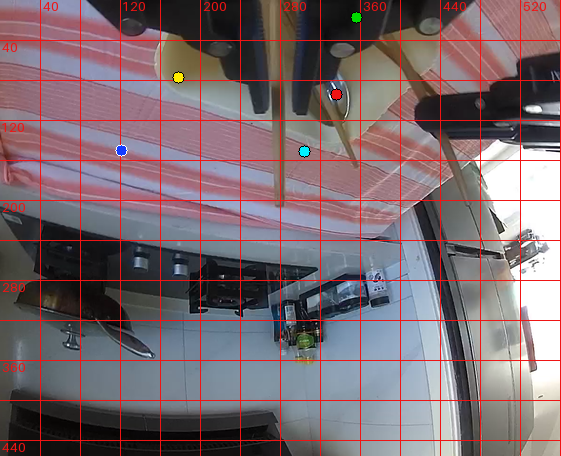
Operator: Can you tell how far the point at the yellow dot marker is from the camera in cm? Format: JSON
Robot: {"result_cm": 15.9}
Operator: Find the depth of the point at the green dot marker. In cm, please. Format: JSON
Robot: {"result_cm": 5.8}
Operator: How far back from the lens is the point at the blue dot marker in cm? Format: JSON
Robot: {"result_cm": 35.8}
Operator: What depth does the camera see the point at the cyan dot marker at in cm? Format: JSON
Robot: {"result_cm": 40.2}
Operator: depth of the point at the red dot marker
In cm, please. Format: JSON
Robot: {"result_cm": 19.9}
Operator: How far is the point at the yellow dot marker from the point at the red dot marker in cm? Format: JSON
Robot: {"result_cm": 11.6}
